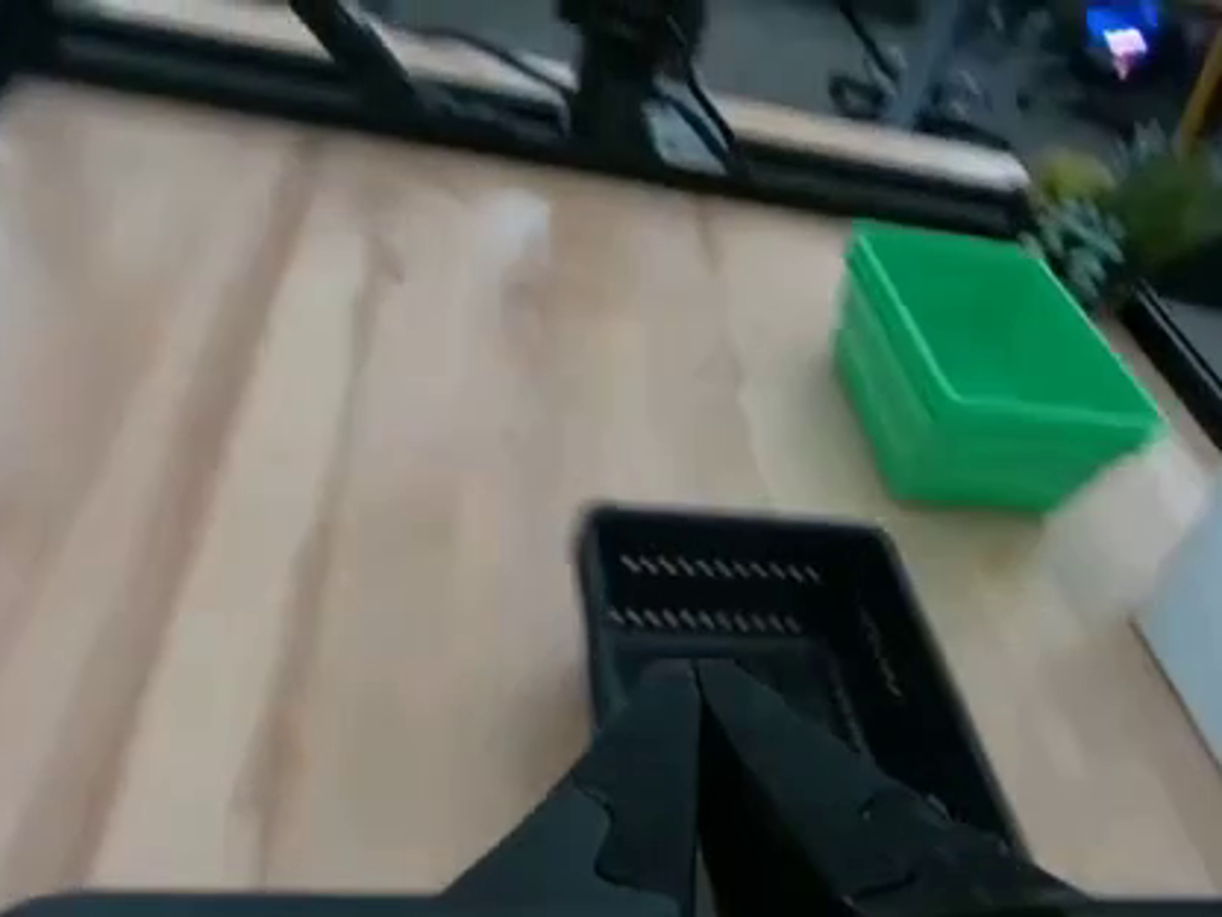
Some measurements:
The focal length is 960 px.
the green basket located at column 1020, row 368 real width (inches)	5.6
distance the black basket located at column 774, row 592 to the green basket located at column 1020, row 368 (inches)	9.9
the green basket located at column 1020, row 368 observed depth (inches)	19.7
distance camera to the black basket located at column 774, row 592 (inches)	13.4
